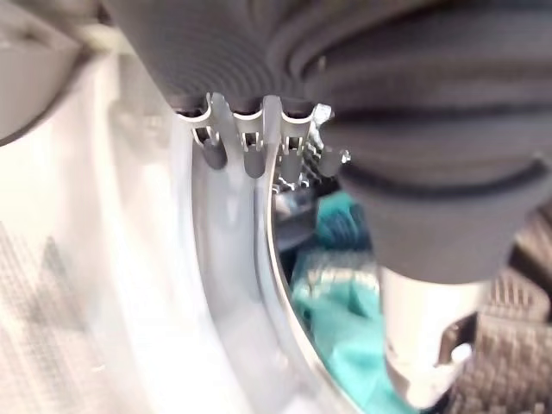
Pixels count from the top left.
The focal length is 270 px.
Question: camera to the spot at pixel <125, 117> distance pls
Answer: Maybe 5.3 inches.

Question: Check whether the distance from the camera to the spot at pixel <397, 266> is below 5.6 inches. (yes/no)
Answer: Yes.

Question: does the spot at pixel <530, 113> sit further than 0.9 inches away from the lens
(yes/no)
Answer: Yes.

